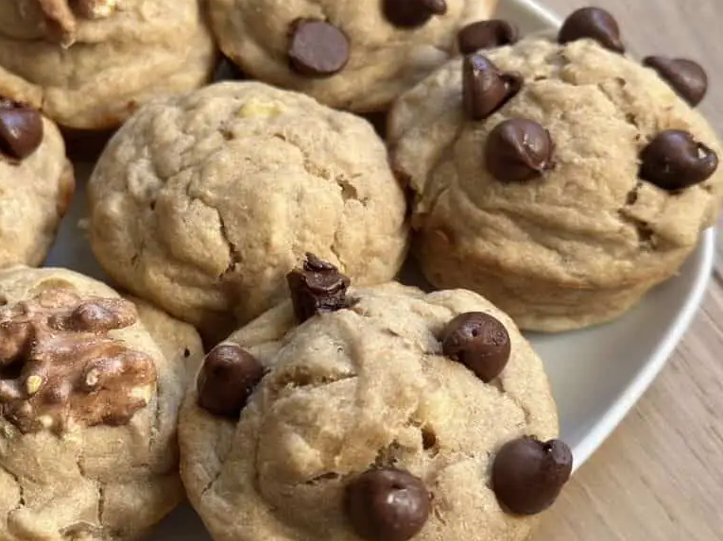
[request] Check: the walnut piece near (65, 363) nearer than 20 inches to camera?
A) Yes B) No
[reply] A
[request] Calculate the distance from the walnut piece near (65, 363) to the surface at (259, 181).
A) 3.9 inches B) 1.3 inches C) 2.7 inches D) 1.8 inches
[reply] D
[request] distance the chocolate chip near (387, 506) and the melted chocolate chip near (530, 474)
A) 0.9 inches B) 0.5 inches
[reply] A
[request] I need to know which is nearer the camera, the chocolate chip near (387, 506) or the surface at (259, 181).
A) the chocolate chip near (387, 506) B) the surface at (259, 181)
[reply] A
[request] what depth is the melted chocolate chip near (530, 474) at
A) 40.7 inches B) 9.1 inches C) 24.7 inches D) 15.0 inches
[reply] B
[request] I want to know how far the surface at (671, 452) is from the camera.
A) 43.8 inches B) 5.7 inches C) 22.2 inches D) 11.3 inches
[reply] D
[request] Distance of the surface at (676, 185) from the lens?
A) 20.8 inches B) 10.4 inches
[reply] B
